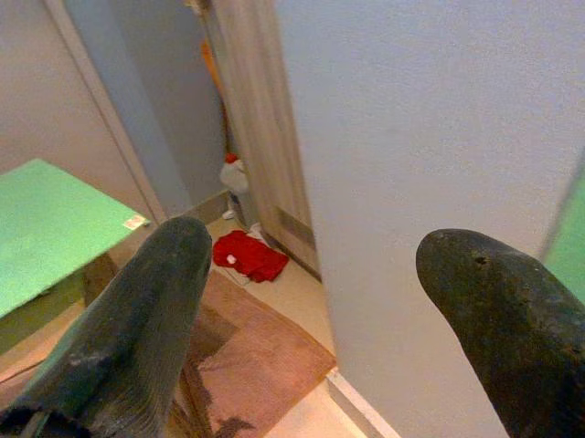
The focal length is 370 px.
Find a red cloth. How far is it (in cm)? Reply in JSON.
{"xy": [249, 256], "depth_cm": 111.7}
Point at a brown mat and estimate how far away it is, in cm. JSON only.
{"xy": [265, 351], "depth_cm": 90.3}
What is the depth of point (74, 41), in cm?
93.0
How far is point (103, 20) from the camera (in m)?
0.947
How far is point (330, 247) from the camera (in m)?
0.527
